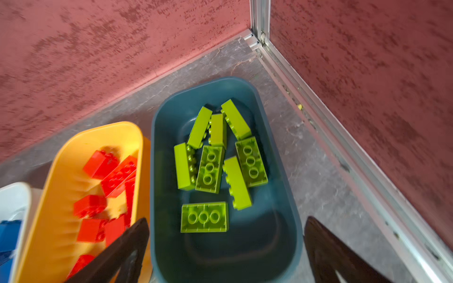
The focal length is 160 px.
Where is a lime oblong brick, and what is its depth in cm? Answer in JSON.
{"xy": [199, 133], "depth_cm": 26.0}
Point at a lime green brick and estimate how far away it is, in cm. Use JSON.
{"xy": [203, 217], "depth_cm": 22.2}
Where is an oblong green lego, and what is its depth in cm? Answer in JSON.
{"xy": [250, 161], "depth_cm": 23.6}
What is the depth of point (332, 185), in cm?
22.0
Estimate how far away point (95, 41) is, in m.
0.296
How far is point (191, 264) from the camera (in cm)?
21.2
